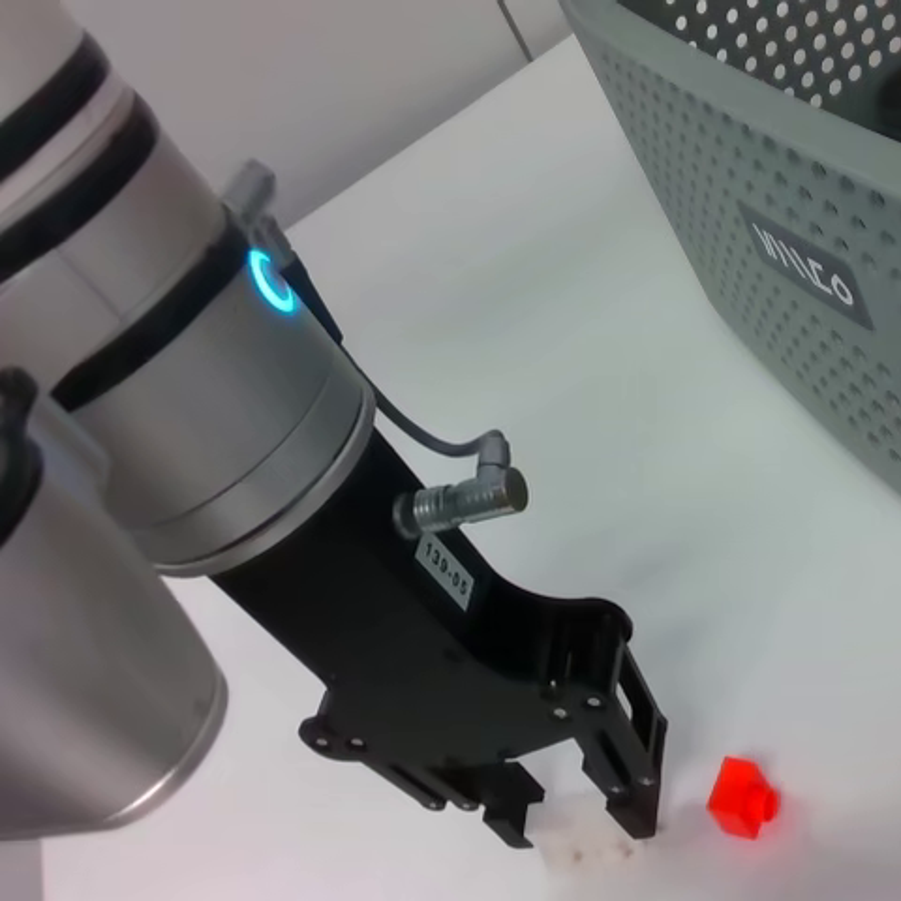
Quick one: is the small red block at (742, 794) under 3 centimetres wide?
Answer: yes
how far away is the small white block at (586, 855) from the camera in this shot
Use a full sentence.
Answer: The distance between the lens and the small white block at (586, 855) is 32.2 centimetres.
